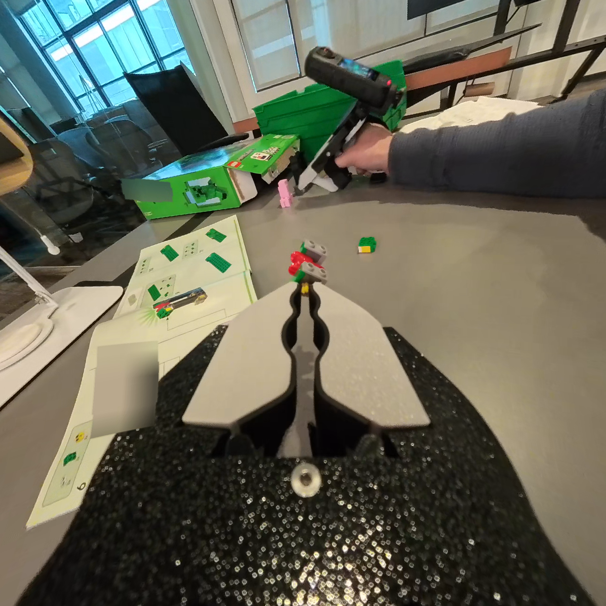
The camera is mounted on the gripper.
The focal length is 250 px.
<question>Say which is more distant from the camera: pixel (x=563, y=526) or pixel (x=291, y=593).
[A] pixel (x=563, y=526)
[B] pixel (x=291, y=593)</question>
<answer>A</answer>
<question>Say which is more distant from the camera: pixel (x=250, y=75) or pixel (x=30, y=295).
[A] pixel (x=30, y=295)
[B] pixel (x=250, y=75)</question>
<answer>B</answer>
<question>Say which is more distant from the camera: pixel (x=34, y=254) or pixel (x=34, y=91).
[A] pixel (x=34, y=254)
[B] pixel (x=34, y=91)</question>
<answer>B</answer>
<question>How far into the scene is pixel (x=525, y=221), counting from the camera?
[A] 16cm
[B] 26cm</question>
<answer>B</answer>
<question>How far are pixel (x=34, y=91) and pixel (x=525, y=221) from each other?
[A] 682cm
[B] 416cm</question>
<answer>A</answer>
